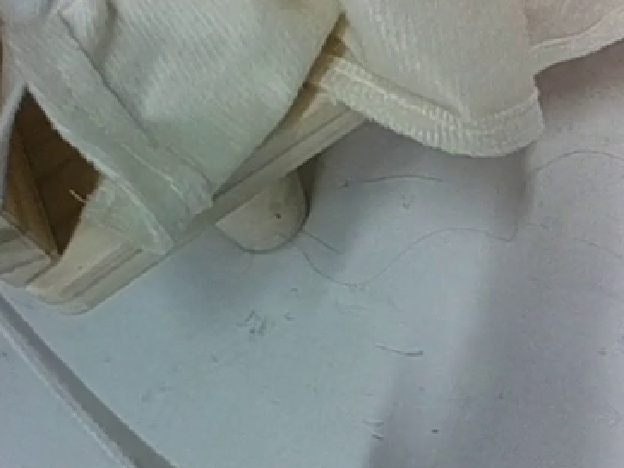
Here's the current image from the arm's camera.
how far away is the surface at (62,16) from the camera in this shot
120 mm.

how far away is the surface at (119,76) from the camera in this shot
129 mm.

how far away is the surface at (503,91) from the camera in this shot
134 mm.

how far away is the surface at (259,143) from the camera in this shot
143 mm.

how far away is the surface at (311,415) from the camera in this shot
204 mm.

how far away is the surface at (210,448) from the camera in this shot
207 mm.

